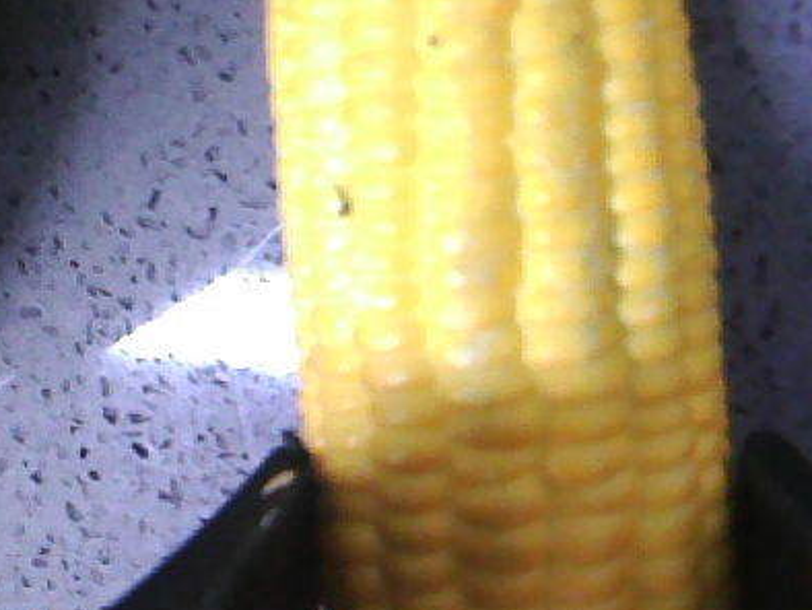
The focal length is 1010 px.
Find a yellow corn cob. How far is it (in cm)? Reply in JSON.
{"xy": [497, 194], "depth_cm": 9.8}
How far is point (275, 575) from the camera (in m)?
0.10
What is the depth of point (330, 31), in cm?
10.2
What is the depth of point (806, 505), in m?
0.10
